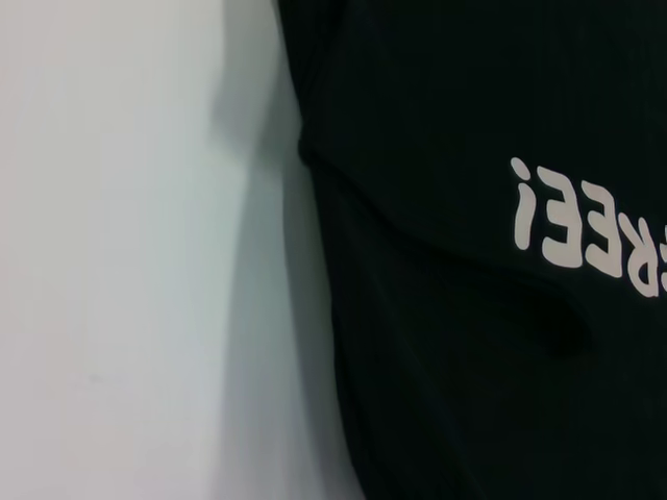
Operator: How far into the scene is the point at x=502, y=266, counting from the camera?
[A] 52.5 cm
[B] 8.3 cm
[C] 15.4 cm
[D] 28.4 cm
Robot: D
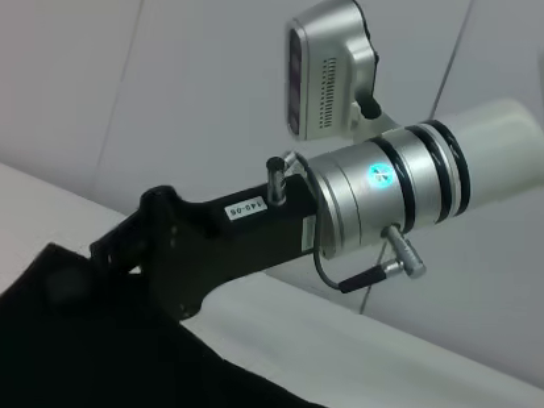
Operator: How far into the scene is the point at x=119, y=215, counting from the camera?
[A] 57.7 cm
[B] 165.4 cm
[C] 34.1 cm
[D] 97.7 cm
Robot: D
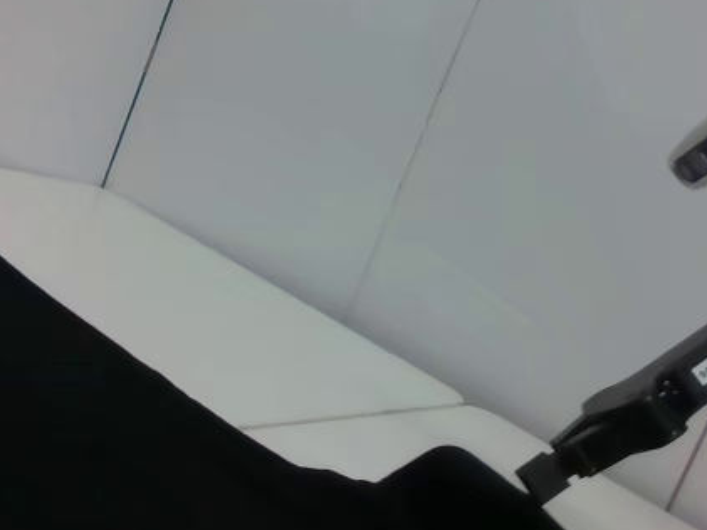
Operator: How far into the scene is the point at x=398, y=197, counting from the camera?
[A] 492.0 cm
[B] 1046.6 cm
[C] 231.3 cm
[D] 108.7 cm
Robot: D
